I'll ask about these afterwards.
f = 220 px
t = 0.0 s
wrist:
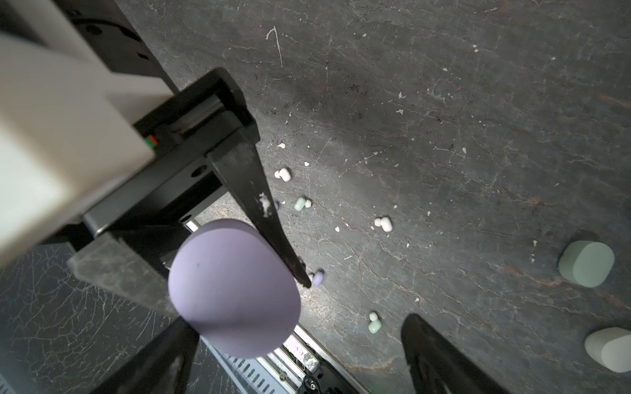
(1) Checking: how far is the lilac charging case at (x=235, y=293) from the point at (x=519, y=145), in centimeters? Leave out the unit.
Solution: 44.3
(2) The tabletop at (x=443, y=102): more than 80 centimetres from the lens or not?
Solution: nope
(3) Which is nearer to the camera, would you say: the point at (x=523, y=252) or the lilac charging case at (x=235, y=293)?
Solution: lilac charging case at (x=235, y=293)
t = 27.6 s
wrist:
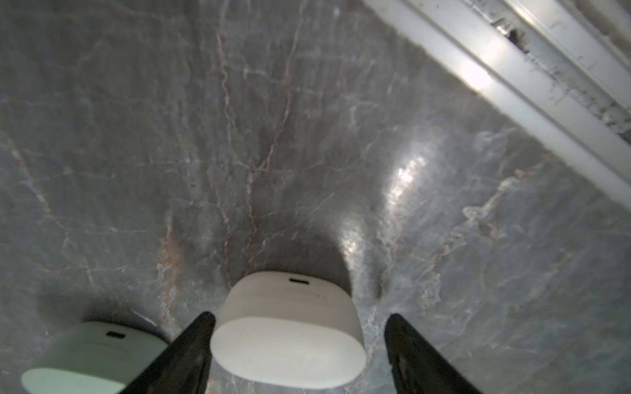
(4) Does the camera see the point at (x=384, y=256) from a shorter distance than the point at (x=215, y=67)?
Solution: nope
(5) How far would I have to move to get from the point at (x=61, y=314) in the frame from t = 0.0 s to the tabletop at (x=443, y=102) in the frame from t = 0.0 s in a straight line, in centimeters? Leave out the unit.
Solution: 75.9
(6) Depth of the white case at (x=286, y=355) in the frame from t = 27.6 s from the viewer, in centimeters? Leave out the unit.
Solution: 8.2
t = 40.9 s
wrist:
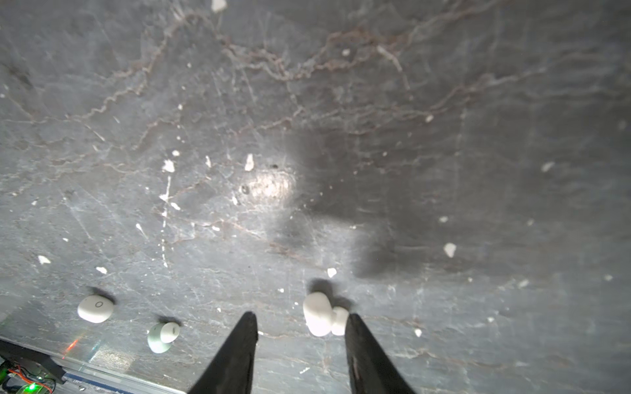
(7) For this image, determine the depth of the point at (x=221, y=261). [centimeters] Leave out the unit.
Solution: 12.0
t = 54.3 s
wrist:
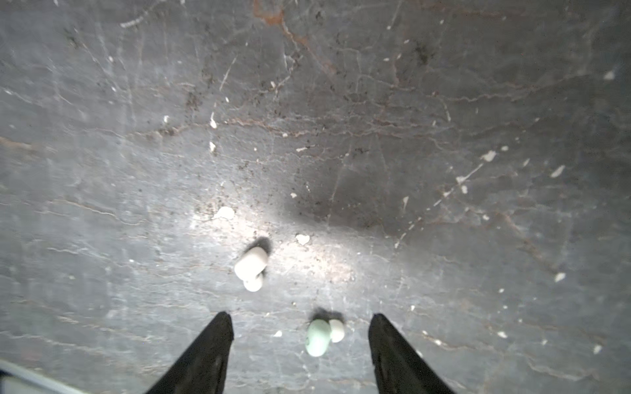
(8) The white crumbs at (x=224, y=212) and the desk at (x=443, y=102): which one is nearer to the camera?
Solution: desk
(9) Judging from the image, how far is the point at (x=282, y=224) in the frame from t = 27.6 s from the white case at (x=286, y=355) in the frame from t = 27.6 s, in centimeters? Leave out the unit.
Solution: 4.5
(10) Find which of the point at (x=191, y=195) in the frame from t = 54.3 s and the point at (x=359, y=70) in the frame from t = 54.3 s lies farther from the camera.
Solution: point at (x=191, y=195) in the frame from t = 54.3 s
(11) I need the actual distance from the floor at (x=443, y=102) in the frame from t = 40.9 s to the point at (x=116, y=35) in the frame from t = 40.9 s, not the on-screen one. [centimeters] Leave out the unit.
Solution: 10.4
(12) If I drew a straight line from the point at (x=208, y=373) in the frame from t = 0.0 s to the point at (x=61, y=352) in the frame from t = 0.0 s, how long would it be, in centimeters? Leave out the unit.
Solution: 28.9
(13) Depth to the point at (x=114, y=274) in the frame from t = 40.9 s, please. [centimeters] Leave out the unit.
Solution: 15.0
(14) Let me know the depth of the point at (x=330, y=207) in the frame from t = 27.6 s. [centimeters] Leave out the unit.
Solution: 8.2
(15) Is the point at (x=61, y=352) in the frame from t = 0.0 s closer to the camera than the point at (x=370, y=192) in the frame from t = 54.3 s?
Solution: nope
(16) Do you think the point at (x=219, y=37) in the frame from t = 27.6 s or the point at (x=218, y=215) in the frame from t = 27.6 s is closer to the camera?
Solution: point at (x=219, y=37) in the frame from t = 27.6 s
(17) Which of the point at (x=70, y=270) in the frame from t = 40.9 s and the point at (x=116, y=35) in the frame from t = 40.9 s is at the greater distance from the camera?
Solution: point at (x=70, y=270) in the frame from t = 40.9 s
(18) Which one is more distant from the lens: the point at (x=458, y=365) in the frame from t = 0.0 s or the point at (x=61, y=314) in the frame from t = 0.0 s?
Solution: point at (x=61, y=314) in the frame from t = 0.0 s
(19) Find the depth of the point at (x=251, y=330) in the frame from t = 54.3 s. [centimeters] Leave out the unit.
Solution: 16.0
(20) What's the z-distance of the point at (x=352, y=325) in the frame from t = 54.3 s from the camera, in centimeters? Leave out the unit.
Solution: 15.3
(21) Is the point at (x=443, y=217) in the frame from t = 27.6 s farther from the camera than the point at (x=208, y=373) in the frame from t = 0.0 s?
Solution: nope
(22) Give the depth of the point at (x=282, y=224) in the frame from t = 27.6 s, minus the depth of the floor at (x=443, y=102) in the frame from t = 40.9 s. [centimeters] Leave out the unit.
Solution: 2.3
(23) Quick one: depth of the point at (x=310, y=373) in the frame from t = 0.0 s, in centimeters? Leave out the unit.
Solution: 35.4
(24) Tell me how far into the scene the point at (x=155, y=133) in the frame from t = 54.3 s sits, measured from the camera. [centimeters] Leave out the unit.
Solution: 13.2
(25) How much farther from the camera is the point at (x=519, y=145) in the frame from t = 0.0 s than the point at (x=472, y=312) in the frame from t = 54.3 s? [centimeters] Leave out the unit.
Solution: 18.8
